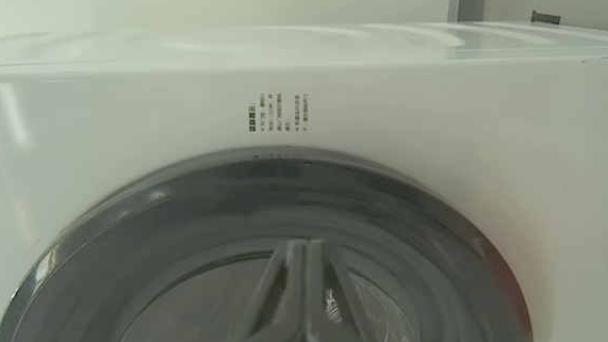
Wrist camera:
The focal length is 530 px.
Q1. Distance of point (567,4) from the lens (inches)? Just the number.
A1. 31.1

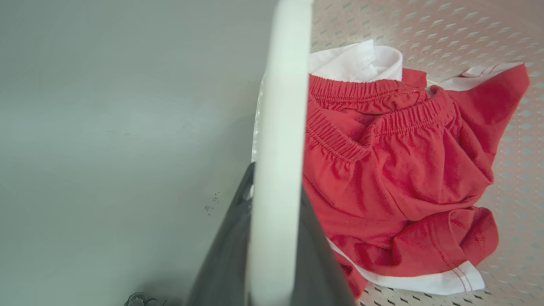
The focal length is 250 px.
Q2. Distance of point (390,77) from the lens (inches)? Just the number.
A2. 7.9

